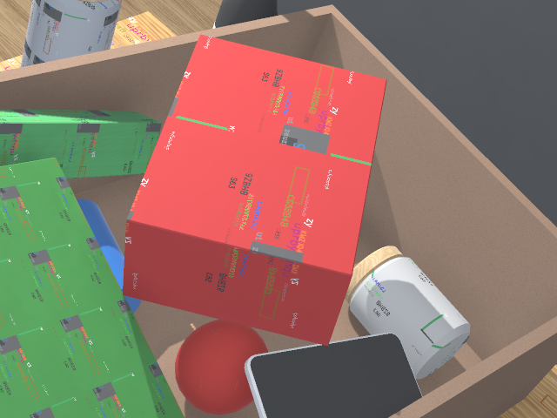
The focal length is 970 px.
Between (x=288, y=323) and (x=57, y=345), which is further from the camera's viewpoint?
(x=288, y=323)

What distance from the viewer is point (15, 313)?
2.167 feet

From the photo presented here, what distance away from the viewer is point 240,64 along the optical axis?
78.4 cm

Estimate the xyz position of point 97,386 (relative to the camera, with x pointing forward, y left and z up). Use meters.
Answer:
(0.675, 0.126, -0.123)

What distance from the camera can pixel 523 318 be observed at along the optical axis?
0.899 meters

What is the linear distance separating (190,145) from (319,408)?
23.2 cm

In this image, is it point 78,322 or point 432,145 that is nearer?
point 78,322

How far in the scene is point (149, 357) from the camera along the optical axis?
71.6 cm

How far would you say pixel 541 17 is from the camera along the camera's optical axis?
1126 mm

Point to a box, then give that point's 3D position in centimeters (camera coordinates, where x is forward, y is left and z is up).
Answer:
(256,191), at (69.7, 1.6, 1.3)

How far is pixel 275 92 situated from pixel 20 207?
0.215 metres

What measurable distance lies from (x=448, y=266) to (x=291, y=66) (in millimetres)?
283

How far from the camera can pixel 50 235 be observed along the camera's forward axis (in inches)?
28.03

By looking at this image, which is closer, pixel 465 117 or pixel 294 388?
pixel 294 388

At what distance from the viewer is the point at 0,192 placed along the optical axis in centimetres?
70.2

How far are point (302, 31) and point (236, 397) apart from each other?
1.268 feet

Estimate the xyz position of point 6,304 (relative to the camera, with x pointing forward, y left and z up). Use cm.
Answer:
(66.0, 18.5, -6.5)

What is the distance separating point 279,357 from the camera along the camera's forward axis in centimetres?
77.3
